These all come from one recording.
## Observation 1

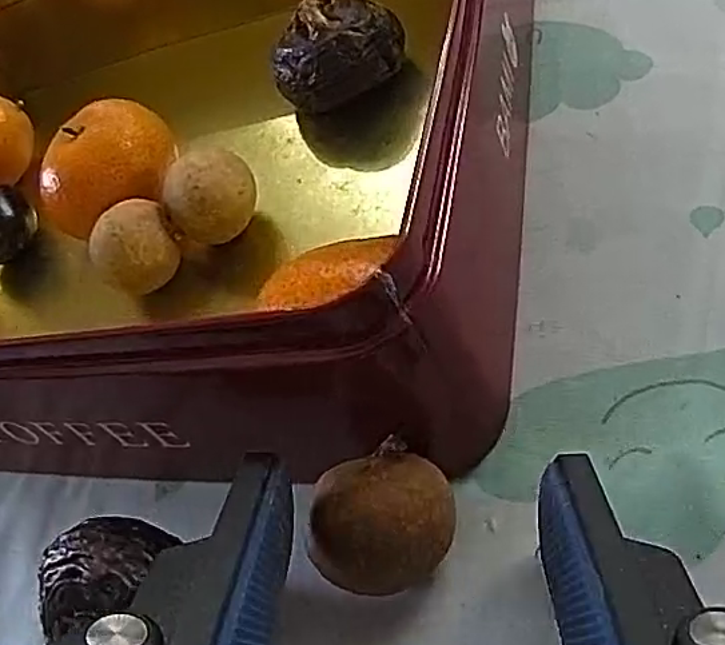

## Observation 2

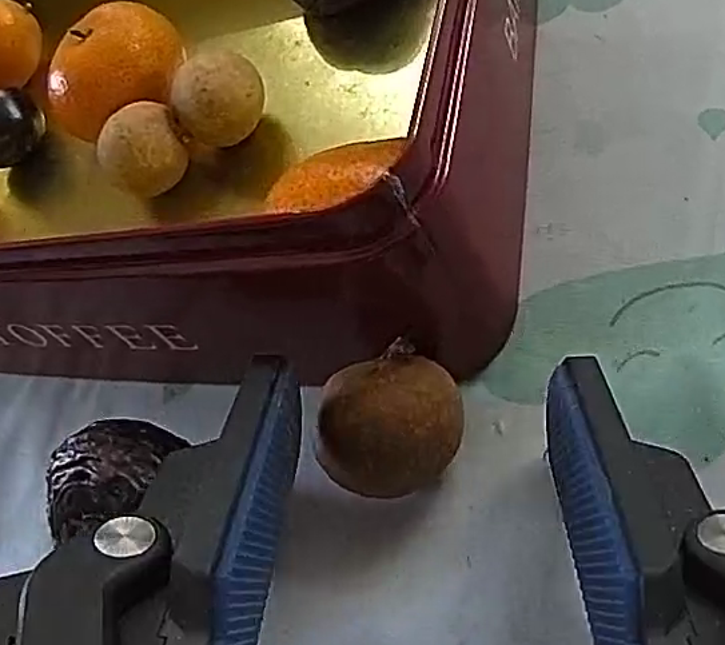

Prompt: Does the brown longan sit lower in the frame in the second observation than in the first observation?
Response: no

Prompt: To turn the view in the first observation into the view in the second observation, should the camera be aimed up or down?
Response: down

